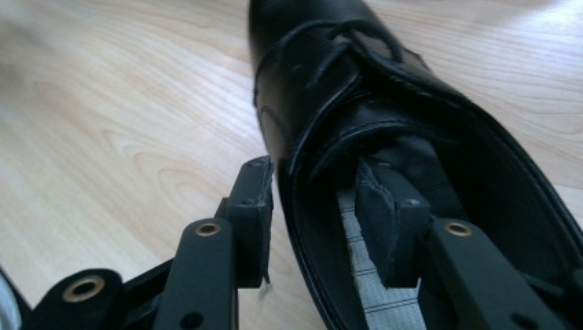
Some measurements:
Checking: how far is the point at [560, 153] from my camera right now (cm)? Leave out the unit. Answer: 17
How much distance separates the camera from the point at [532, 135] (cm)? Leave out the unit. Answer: 17
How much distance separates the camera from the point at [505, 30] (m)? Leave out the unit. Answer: 0.20
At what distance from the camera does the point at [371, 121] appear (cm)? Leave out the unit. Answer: 9
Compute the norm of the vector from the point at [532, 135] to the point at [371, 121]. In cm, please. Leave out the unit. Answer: 14
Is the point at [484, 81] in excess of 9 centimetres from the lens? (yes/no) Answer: Yes
